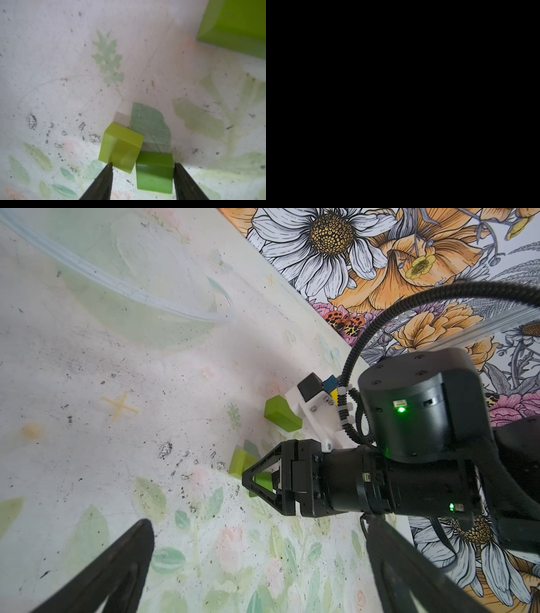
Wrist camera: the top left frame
What translation, sideways and vertical only, points the jaws at the lime cube near (121, 147)?
A: 0.016 m left, 0.022 m up
B: 0.016 m left, 0.022 m down
=> A
The distance from the gripper fingertips to the darker green cube near (154, 171) is what, in m?
=> 0.011 m
